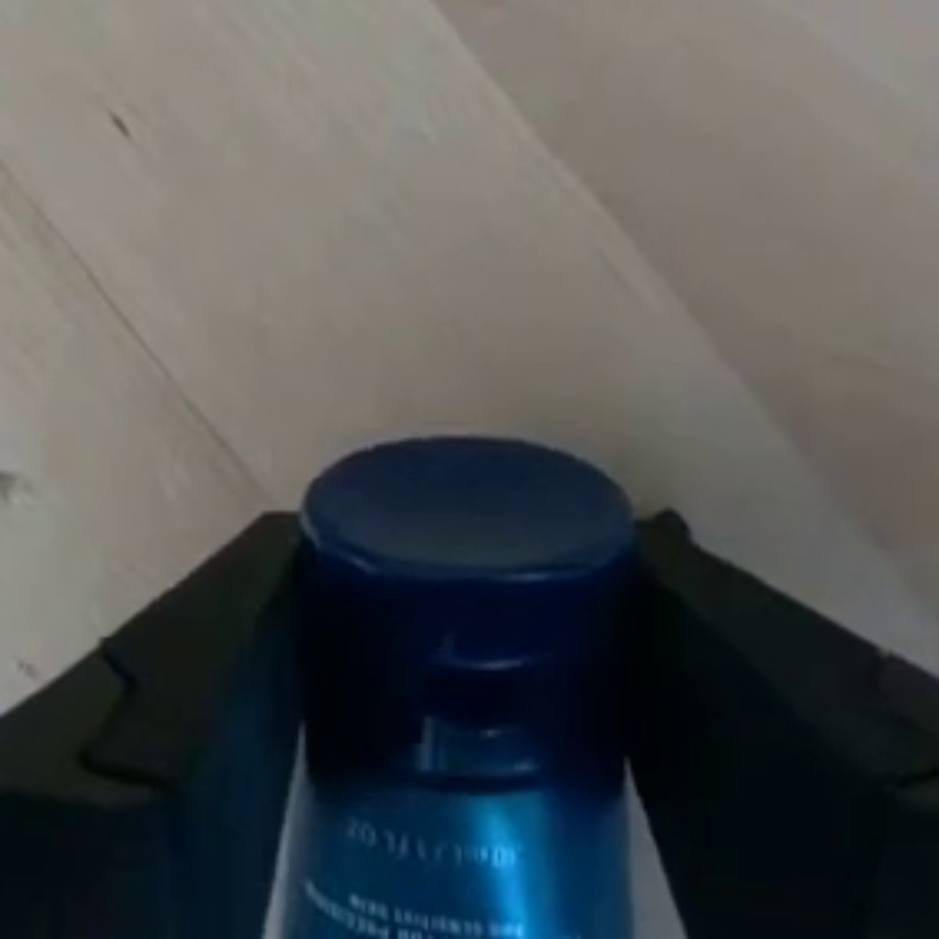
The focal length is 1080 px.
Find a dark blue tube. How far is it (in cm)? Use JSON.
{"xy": [469, 532], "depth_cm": 9.2}
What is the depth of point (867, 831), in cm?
6.2
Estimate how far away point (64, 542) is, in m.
0.13
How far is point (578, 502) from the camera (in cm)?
9.7
